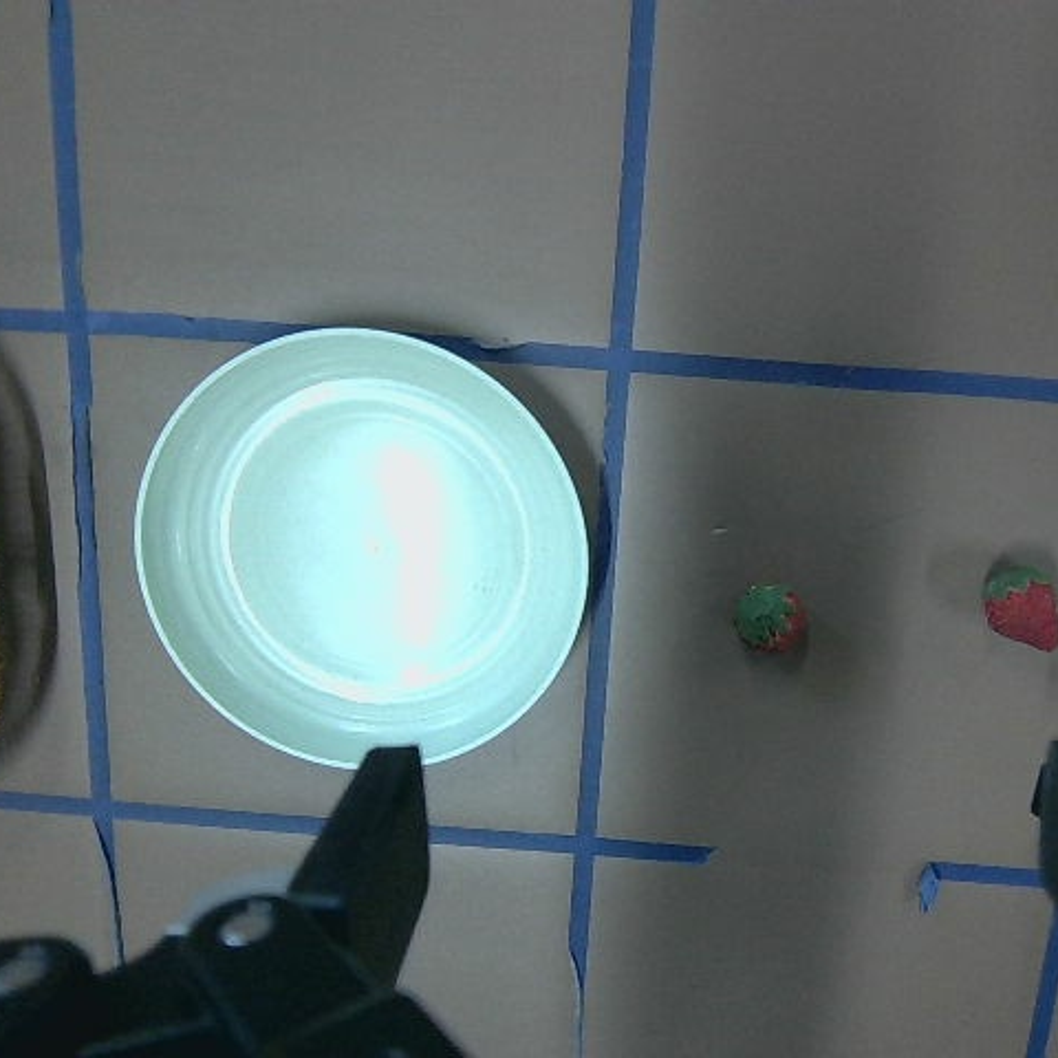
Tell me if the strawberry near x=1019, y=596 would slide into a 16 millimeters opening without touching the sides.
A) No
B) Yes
A
